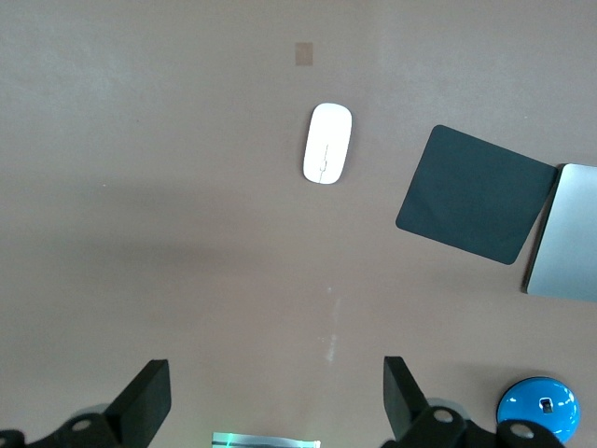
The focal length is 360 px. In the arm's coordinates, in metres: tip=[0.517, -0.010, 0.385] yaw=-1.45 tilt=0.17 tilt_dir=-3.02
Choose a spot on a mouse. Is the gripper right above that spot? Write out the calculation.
Mouse: at (330, 126)
Where the gripper would land: (294, 201)
Gap right in the image ≈ 0.053 m
Gap up in the image ≈ 0.107 m
Image right, in the arm's axes = (cos(yaw), sin(yaw)) = (cos(-1.45), sin(-1.45)) = (0.121, -0.993)
Image up, in the arm's axes = (-sin(yaw), cos(yaw)) = (0.993, 0.121)
Move = gap right × image right + gap up × image up = 0.053 × (0.121, -0.993) + 0.107 × (0.993, 0.121) = (0.113, -0.040) m
Target = tip + move = (0.517, -0.010) + (0.113, -0.040) = (0.630, -0.050) m
Length of the move = √(0.113² + (-0.040)²) = 0.120 m
Lined up (within 0.02 m)? 0.120 ≥ 0.02, so no
